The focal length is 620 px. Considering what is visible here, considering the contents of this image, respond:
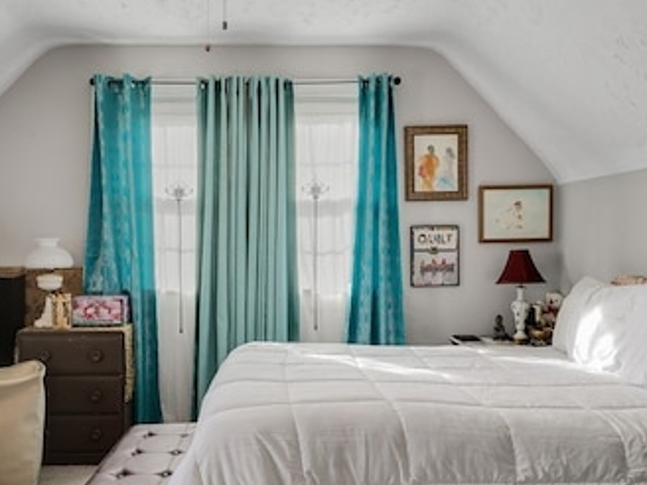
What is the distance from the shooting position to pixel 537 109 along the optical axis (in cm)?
395

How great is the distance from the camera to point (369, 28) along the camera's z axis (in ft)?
13.0

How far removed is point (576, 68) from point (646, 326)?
4.59 feet

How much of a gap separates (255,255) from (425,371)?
171cm

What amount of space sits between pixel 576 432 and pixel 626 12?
5.79 ft

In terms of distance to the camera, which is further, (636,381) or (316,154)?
(316,154)

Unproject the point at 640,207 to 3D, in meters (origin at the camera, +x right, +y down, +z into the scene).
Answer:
(1.68, -0.18, 3.48)

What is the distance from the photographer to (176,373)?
160 inches

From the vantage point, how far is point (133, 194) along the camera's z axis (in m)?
4.03

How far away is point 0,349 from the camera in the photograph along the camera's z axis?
12.8 ft

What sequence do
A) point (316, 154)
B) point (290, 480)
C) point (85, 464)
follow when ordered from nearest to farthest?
point (290, 480) < point (85, 464) < point (316, 154)

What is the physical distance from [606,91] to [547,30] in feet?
1.41

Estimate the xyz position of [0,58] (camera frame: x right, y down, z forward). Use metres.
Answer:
(-2.04, -1.16, 3.76)

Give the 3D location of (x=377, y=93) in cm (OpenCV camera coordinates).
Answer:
(35, -100, 422)

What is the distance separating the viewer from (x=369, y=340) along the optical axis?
4.14m

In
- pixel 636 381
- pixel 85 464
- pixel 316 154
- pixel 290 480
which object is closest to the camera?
pixel 290 480

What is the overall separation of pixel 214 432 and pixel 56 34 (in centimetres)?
310

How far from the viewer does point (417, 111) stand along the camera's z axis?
14.1 ft

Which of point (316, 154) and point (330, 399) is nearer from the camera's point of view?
point (330, 399)

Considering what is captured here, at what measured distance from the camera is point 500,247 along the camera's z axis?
437 centimetres

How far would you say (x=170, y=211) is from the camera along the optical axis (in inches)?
162

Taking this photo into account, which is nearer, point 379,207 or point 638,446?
point 638,446

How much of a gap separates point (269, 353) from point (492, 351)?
1.15 m
